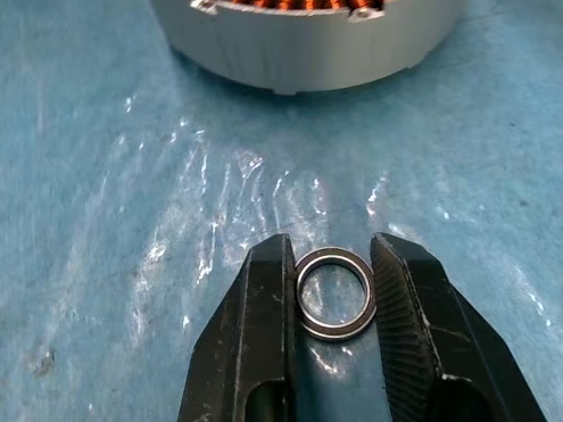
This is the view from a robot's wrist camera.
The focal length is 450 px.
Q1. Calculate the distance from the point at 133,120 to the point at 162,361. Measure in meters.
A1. 0.065 m

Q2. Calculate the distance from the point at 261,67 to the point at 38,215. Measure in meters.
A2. 0.067 m

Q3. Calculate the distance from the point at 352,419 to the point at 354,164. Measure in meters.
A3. 0.059 m

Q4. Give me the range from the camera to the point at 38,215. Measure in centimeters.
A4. About 11.2 cm from the camera.

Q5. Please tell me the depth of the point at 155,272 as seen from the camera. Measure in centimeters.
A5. Roughly 10.5 cm.

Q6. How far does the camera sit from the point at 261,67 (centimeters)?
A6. Approximately 11.0 cm.

